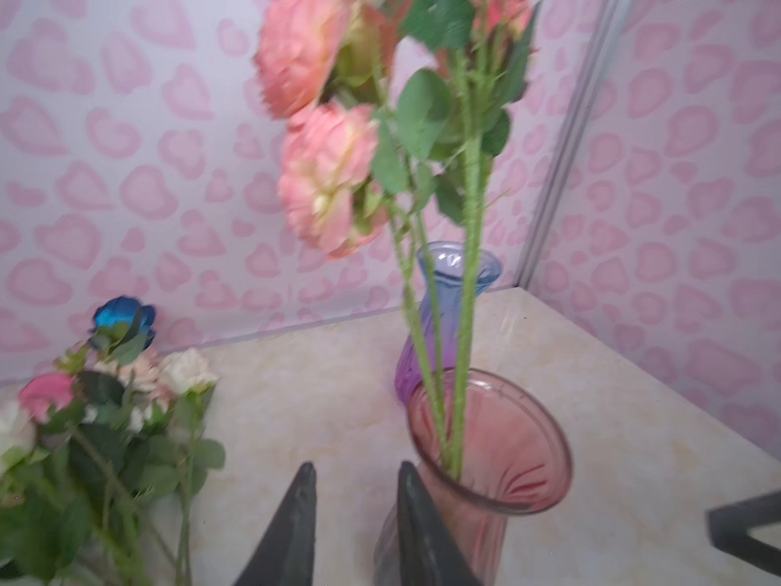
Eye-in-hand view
> Along the gripper's forward direction, how far do the fingertips have left to the peach-pink bloom at (46, 391), in centimetres?
19.8 cm
> Is the gripper more to the left than the deep blue rose at (118, 312) is? Yes or no?
No
> How much space is there between your fingertips and the pink vase at (518, 458), in centimetres?
17.6 cm
> How big a vertical shift, in the end effector's frame, aims the gripper at the peach-pink rose at (303, 29), in centimetres?
Up 12.1 cm
> Which way must you shift to be aligned with the peach-pink rose at (303, 29): left or right?
Left
> Estimate the left/right move needed to align the gripper with the peach-pink bloom at (46, 391). Give it in centimetres.
Left 31.1 cm
